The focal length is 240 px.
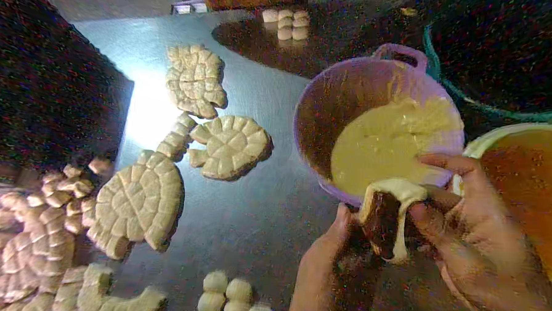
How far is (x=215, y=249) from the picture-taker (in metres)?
0.489

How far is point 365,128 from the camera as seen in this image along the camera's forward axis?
516mm

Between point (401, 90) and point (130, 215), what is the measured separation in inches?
24.39

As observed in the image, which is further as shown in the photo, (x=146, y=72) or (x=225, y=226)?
(x=146, y=72)

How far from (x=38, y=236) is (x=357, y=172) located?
695 millimetres

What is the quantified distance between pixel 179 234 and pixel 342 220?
40.0 centimetres

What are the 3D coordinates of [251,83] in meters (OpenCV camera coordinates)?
(-0.062, -0.185, 0.620)

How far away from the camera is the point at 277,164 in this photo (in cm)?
55.3

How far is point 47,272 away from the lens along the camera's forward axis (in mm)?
492

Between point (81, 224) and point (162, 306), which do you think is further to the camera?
point (81, 224)

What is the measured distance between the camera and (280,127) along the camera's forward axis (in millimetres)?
577

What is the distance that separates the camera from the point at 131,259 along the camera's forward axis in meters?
0.492

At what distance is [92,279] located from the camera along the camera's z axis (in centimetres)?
47.5

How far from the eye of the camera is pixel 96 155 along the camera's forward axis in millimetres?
573

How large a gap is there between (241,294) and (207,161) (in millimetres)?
281

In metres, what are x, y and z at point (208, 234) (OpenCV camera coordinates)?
(-0.141, 0.163, 0.501)

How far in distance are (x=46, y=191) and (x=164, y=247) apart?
1.019 feet

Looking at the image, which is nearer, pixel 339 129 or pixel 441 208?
pixel 441 208

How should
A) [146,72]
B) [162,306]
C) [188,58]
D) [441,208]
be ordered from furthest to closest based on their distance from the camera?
[146,72]
[188,58]
[162,306]
[441,208]

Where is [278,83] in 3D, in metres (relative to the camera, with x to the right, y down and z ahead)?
(0.007, -0.182, 0.609)

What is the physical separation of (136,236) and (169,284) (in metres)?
0.121

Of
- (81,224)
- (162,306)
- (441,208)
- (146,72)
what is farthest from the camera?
(146,72)

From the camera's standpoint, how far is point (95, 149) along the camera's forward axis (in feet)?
1.857
